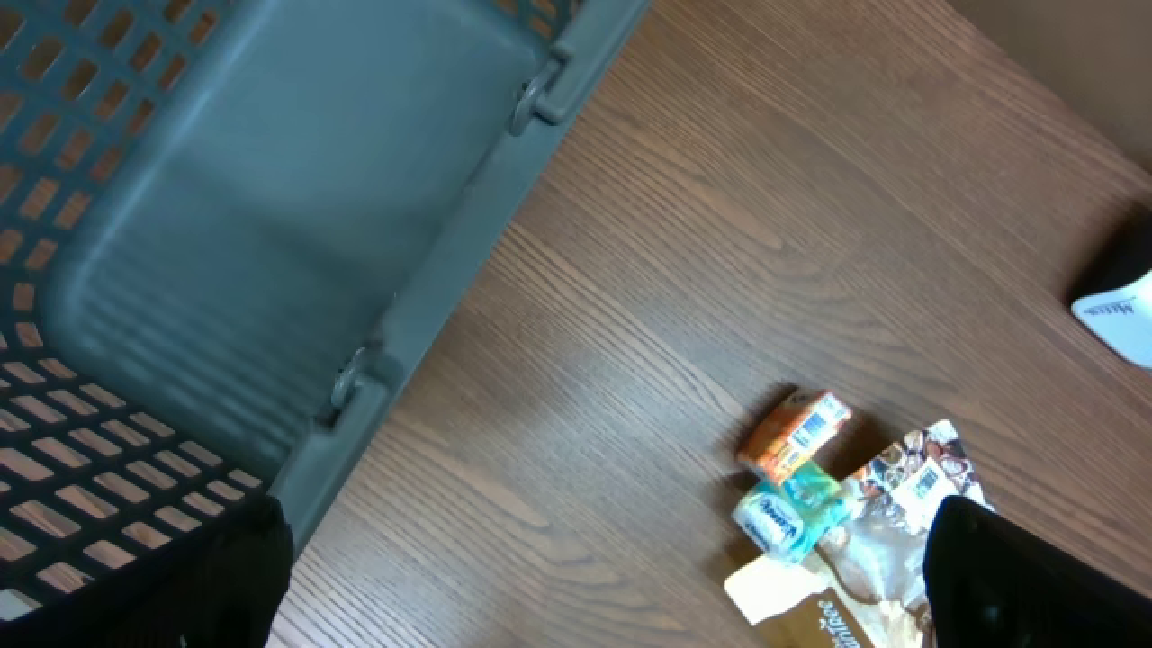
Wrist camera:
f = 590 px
If the robot picked up the green packet, which way would it have to carry it in the image to reach the basket at (274, 155), down or up? up
Is the green packet to the left or right of the basket at (274, 155) in the image? right
Is the green packet more than 20 millimetres in width? Answer yes or no. Yes
